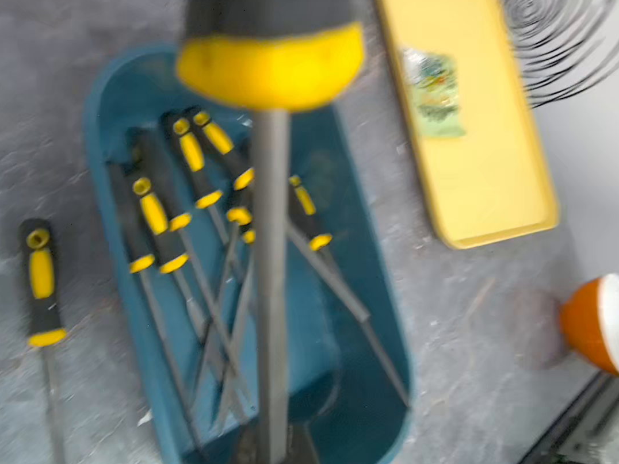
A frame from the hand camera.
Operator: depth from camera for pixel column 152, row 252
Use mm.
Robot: Measured from the camera, pixel column 152, row 252 is 219mm away.
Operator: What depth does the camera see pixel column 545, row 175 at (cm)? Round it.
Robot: Pixel column 545, row 175 has a depth from the camera of 57cm.
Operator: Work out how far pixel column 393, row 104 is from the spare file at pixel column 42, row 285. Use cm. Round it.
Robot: Between pixel column 393, row 104 and the spare file at pixel column 42, row 285, the distance is 36cm.
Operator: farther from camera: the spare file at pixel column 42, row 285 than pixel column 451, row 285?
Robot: No.
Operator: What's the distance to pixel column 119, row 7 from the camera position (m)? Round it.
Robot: The range from the camera to pixel column 119, row 7 is 0.25m.
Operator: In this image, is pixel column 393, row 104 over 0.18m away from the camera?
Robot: Yes.
